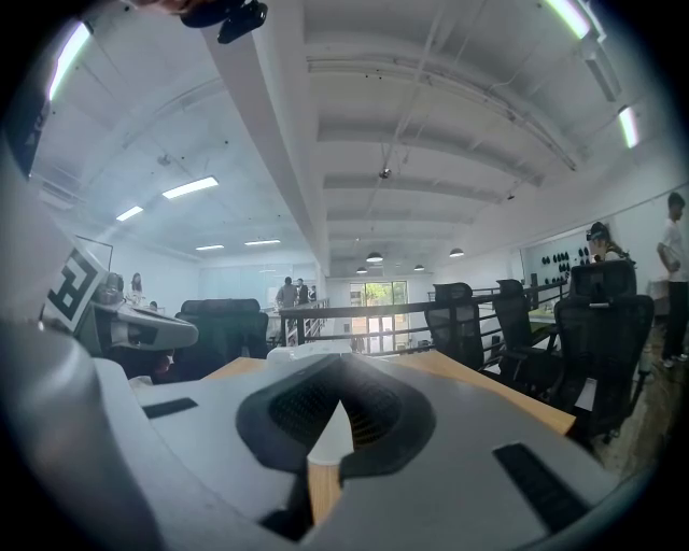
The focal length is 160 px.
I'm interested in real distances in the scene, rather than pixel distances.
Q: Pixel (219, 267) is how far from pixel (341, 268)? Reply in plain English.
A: From pixel (341, 268) to pixel (219, 267) it is 516 cm.
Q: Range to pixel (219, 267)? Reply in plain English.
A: The range from the camera to pixel (219, 267) is 575 cm.
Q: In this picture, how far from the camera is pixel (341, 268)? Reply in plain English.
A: The camera depth at pixel (341, 268) is 676 cm.
